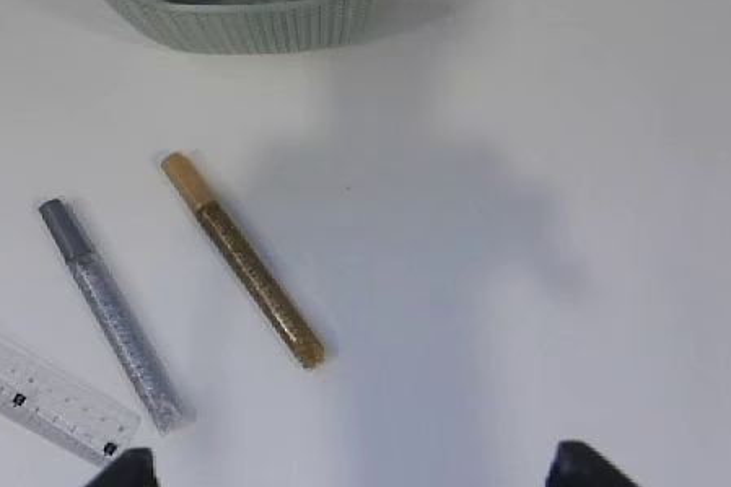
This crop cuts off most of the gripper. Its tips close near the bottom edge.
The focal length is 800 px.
1. What lateral offset do the fingertips have to make up to be aligned with the gold stick near (243,261), in millimeters? Roughly is fine.
47 millimetres left
2. Please tell me the depth of the gold stick near (243,261) as seen from the camera. In millimeters, please. Roughly is fine.
397 millimetres
